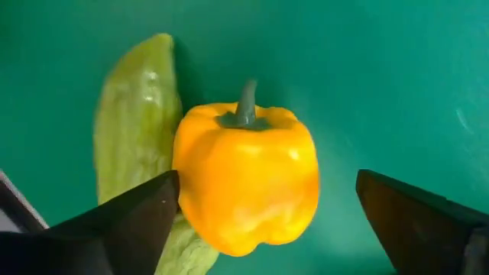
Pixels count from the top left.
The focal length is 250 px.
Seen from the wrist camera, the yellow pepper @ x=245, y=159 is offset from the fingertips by 11 mm left.
